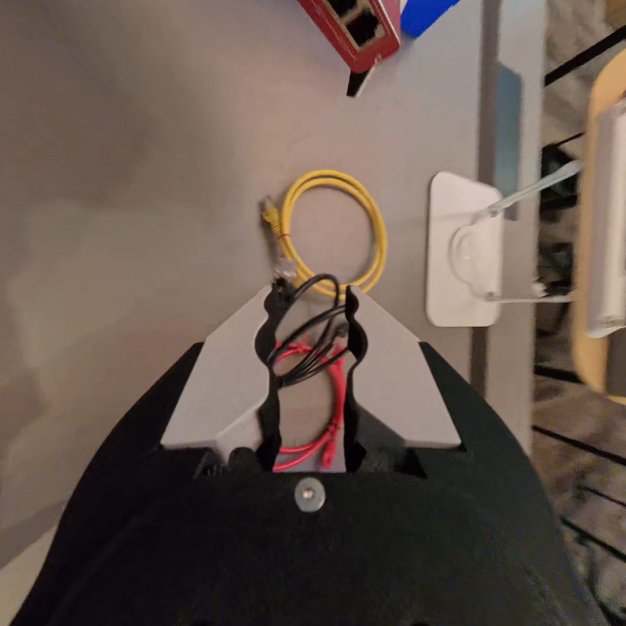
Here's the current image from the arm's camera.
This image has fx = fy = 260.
Measured from the camera, the spot at pixel <205, 329> is 25 centimetres away.
From the viewpoint of this photo, the spot at pixel <198, 198> is 25 centimetres away.
Along the camera's viewing axis, the spot at pixel <162, 140> is 23 centimetres out.
The estimated distance from the spot at pixel <104, 54> to the spot at pixel <162, 140> is 7 centimetres.
Between the spot at pixel <555, 599> and the spot at pixel <136, 183>, the one more in the foreground is the spot at pixel <555, 599>.
The spot at pixel <188, 246> appears at a camera distance of 25 centimetres.
